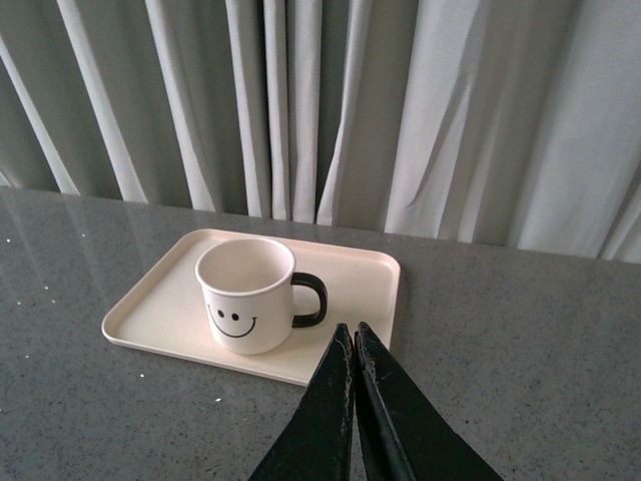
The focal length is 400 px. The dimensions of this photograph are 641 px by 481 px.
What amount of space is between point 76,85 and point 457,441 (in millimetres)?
744

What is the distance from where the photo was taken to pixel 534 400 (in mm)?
358

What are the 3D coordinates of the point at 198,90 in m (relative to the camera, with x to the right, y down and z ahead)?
(-0.171, -0.216, 0.555)

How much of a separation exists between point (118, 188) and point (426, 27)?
57.1 cm

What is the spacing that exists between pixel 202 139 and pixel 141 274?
217 mm

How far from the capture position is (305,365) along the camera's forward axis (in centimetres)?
39.2

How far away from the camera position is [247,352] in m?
0.394

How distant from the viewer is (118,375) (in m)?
0.381

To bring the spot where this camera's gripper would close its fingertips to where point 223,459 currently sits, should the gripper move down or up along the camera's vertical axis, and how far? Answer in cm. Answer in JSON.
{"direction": "down", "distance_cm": 14.7}

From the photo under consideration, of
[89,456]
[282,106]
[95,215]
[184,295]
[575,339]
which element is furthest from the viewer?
[95,215]

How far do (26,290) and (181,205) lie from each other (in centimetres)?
27.5

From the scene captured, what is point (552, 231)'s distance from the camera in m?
0.535

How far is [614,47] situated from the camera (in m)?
0.401

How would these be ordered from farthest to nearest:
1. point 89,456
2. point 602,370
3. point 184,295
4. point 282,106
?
1. point 282,106
2. point 184,295
3. point 602,370
4. point 89,456

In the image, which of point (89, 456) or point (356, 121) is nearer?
point (89, 456)

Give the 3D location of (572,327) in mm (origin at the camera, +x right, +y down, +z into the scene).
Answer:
(278, 90, 436)

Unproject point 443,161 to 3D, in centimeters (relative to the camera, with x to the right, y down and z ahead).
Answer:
(15.4, -10.5, 50.3)

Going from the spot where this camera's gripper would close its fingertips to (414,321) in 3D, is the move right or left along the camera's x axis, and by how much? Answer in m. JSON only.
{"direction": "right", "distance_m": 0.096}

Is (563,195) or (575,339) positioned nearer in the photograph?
(575,339)

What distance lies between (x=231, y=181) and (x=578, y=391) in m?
0.533

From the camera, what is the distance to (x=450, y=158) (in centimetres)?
49.6

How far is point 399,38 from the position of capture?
468 millimetres

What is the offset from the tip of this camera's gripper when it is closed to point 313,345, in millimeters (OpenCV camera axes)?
(-15, 81, 314)

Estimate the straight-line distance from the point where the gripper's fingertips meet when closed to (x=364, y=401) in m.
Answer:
0.020

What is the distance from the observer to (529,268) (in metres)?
0.529

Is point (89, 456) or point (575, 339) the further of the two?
point (575, 339)

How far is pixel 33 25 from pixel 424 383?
0.709 meters
